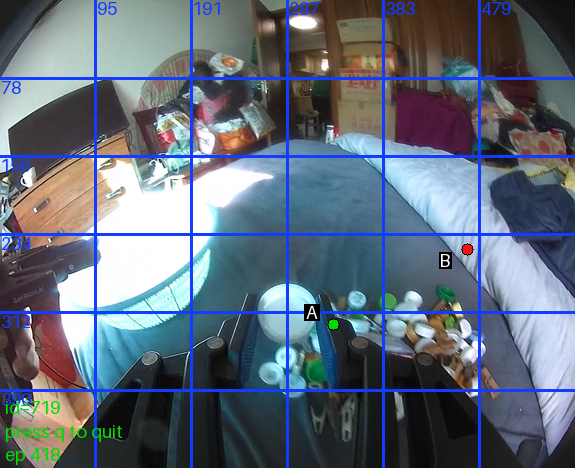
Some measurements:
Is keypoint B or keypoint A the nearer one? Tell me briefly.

Going with keypoint A.

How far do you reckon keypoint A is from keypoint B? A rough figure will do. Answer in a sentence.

The distance is about 47 cm.

